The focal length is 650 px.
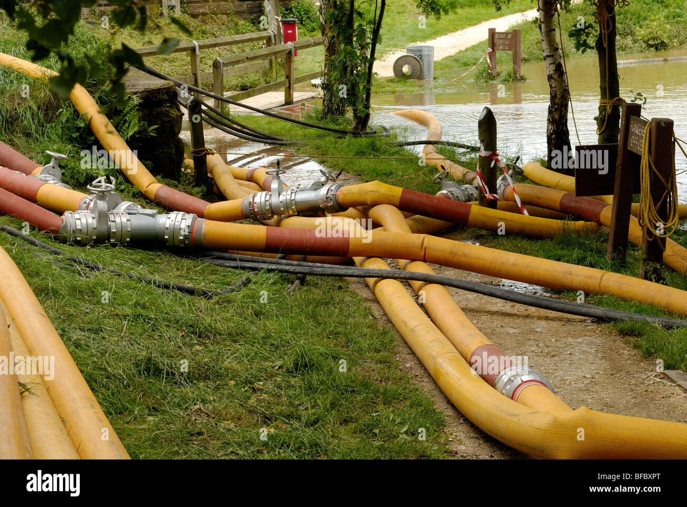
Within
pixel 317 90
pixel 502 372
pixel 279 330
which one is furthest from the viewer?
pixel 317 90

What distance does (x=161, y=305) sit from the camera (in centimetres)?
436

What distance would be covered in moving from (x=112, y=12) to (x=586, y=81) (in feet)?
55.4

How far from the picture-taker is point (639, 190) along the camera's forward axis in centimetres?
557

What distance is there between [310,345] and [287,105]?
35.3 ft

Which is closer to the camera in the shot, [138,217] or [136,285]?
[136,285]

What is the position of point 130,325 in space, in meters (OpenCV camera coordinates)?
(-1.32, 0.45, 4.06)

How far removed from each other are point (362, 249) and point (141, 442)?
2712mm

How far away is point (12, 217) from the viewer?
545 cm

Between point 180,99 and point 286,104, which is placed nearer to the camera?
point 180,99

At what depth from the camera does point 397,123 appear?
12516 millimetres

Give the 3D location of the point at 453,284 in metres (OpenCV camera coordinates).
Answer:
(0.82, 0.23, 4.86)

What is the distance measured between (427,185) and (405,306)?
370 centimetres

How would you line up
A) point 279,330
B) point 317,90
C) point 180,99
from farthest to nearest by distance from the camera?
point 317,90, point 180,99, point 279,330

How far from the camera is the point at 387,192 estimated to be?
6098 mm

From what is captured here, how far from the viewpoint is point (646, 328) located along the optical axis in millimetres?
4500

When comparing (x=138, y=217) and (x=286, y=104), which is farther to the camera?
(x=286, y=104)

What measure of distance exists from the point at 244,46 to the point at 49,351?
61.4 feet

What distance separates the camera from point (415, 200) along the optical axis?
612 centimetres

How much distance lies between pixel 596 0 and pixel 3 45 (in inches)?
282

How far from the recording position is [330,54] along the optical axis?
1187 cm

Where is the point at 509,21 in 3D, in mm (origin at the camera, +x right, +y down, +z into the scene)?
(6882, -9647, 27125)

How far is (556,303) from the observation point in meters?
4.75
